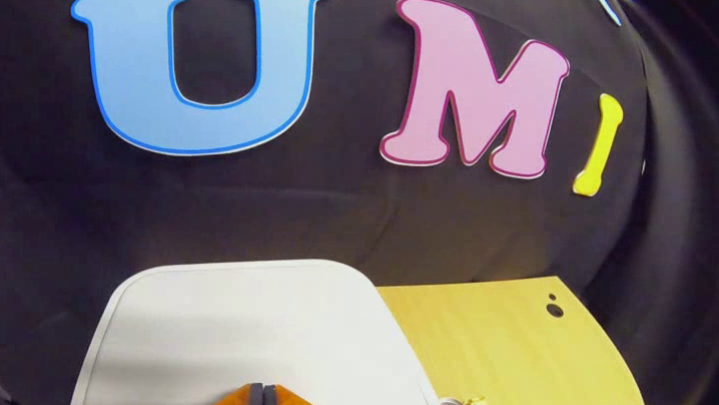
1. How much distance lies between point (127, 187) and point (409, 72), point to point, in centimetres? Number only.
45.3
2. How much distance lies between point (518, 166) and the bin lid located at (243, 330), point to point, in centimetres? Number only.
57.1
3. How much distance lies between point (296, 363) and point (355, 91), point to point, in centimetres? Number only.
38.2
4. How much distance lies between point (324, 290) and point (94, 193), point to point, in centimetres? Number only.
40.2
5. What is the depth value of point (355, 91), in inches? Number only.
16.6
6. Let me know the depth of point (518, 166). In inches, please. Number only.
22.2
